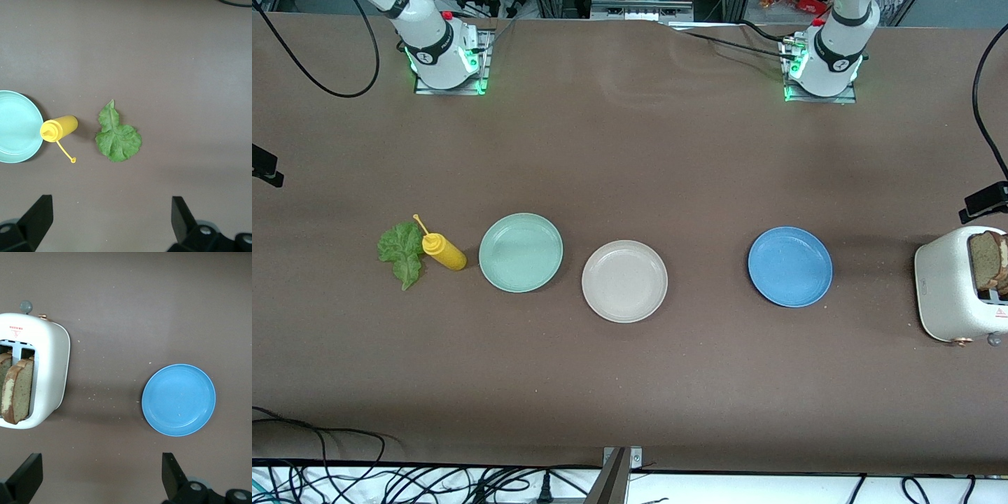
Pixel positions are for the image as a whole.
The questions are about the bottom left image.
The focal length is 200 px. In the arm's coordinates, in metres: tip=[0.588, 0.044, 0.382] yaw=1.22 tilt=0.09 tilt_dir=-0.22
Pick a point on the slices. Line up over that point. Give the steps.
Slices: pixel (4, 388)
Where the gripper would land: (110, 377)
Offset right in the image ≈ -0.160 m
Offset up in the image ≈ 0.024 m, after correcting for the viewing angle (in raw pixels, the point is below the landing spot)
Image right, in the arm's axes = (cos(yaw), sin(yaw)) = (cos(1.22), sin(1.22)) = (0.344, 0.939)
Image up, in the arm's axes = (-sin(yaw), cos(yaw)) = (-0.939, 0.344)
Move = offset right × image right + offset up × image up = -0.160 × (0.344, 0.939) + 0.024 × (-0.939, 0.344) = (-0.078, -0.142) m
Target = tip + move = (0.588, 0.044) + (-0.078, -0.142) = (0.510, -0.098) m
Distance to move = √((-0.078)² + (-0.142)²) = 0.162 m
Lined up to begin with (within 0.02 m)? 0.162 ≥ 0.02, so no
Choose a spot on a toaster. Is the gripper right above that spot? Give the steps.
Toaster: pixel (53, 367)
Where the gripper would land: (110, 377)
Offset right in the image ≈ -0.109 m
Offset up in the image ≈ 0.047 m
Image right, in the arm's axes = (cos(yaw), sin(yaw)) = (cos(1.22), sin(1.22)) = (0.344, 0.939)
Image up, in the arm's axes = (-sin(yaw), cos(yaw)) = (-0.939, 0.344)
Move = offset right × image right + offset up × image up = -0.109 × (0.344, 0.939) + 0.047 × (-0.939, 0.344) = (-0.082, -0.086) m
Target = tip + move = (0.588, 0.044) + (-0.082, -0.086) = (0.506, -0.042) m
Distance to move = √((-0.082)² + (-0.086)²) = 0.119 m
Lined up (within 0.02 m)? 0.119 ≥ 0.02, so no
